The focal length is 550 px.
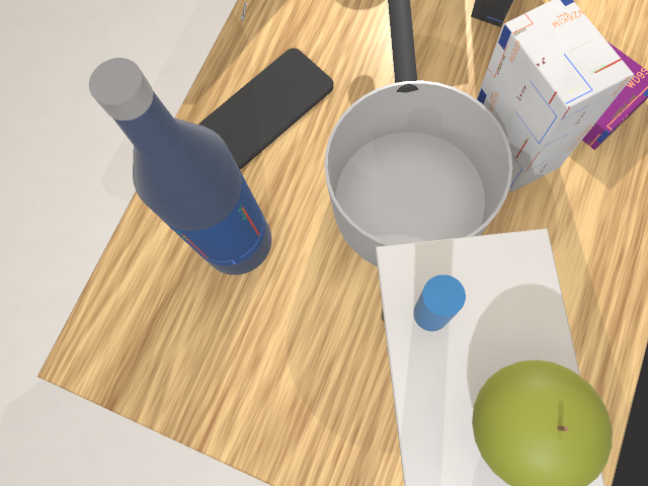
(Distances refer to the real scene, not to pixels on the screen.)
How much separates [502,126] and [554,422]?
32.1 centimetres

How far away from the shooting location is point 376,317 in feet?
1.819

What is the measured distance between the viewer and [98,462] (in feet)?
4.138

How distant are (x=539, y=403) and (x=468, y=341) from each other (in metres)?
0.083

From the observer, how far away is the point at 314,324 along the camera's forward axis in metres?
0.557

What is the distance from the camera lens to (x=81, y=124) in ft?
5.013

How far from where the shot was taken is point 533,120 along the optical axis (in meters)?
0.473

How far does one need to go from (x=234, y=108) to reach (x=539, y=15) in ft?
1.097

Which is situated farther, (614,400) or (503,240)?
(614,400)

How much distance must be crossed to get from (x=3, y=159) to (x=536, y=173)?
1469 millimetres

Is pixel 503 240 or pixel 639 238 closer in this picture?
pixel 503 240

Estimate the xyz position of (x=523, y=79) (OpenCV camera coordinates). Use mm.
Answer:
(167, -137, 456)

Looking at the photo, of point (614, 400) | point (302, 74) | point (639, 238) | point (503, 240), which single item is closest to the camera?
point (503, 240)

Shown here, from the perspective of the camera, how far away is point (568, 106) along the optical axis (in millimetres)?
419

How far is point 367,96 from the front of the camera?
20.51 inches

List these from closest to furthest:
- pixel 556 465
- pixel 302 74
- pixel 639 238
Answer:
pixel 556 465, pixel 639 238, pixel 302 74

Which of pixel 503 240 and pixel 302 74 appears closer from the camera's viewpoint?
pixel 503 240

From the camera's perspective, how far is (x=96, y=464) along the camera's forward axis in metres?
1.260

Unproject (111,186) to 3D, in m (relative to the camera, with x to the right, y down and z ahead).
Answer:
(-0.569, -0.151, 1.465)

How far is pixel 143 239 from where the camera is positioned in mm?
597

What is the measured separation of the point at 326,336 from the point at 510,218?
9.05 inches

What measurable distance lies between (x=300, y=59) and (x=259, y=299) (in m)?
0.286

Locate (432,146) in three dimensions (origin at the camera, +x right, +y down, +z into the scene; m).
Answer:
(0.120, -0.106, 0.600)
